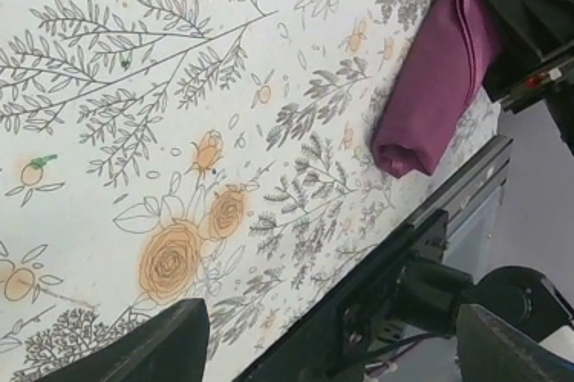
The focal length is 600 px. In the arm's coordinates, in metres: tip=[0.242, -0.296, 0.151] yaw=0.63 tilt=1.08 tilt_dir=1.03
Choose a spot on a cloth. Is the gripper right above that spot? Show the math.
Cloth: pixel (458, 43)
Spot straight below the gripper: (6, 196)
Gap right in the picture ≈ 0.322 m
Gap up in the picture ≈ -0.002 m
Picture right, in the arm's axes = (cos(yaw), sin(yaw)) = (cos(0.63), sin(0.63)) = (0.808, 0.589)
Picture up, in the arm's axes = (-sin(yaw), cos(yaw)) = (-0.589, 0.808)
Move = gap right × picture right + gap up × picture up = 0.322 × (0.808, 0.589) + (-0.002) × (-0.589, 0.808) = (0.261, 0.188) m
Target = tip + move = (0.242, -0.296) + (0.261, 0.188) = (0.503, -0.108) m
Distance to move = √(0.261² + 0.188²) = 0.322 m
Lined up (within 0.02 m)? 0.322 ≥ 0.02, so no
